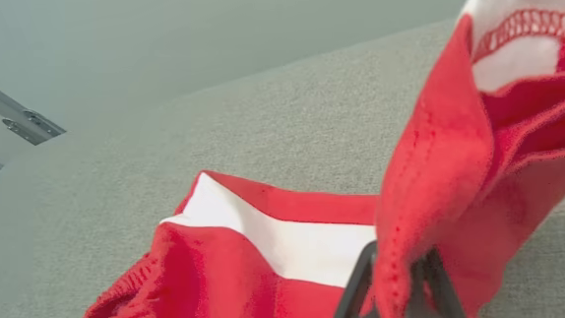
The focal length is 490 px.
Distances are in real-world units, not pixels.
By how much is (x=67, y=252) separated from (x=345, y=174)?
243mm

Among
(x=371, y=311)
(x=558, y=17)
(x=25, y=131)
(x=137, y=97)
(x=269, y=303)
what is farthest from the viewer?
(x=25, y=131)

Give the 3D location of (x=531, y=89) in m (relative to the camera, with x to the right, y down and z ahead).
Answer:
(0.055, -0.016, 0.102)

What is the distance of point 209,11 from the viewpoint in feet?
2.438

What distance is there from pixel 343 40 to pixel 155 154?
0.374 metres

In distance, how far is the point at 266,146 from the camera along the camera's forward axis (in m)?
0.339

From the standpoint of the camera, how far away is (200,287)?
220 mm

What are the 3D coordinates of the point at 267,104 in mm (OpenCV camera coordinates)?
(-9, -40, 380)

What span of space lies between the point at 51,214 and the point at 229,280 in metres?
0.306

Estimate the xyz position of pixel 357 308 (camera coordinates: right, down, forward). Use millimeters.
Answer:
(13, 27, 84)

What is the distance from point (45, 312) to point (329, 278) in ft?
0.835

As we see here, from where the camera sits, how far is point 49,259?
41.3 centimetres

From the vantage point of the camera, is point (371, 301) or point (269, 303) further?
point (269, 303)

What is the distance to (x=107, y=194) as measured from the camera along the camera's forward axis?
0.423 meters

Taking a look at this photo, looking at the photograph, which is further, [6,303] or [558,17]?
[6,303]

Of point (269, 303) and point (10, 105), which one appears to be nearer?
point (269, 303)

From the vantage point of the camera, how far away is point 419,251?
0.282ft

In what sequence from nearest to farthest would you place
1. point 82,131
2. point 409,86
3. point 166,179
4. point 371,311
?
point 371,311 < point 409,86 < point 166,179 < point 82,131

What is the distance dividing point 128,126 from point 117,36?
1.295 ft

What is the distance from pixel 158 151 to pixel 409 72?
0.217 m

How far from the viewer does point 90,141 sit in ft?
1.710

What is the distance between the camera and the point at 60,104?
3.456 feet

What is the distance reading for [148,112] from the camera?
19.35 inches
